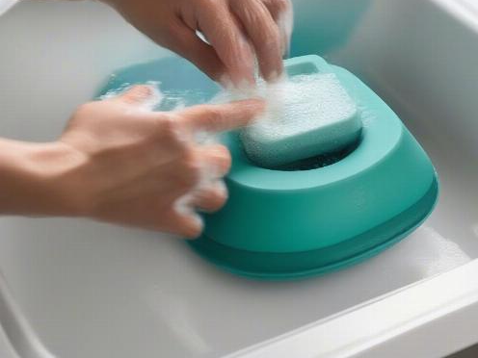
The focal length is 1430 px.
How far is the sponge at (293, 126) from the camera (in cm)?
112.2
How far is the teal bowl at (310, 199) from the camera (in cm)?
110.4
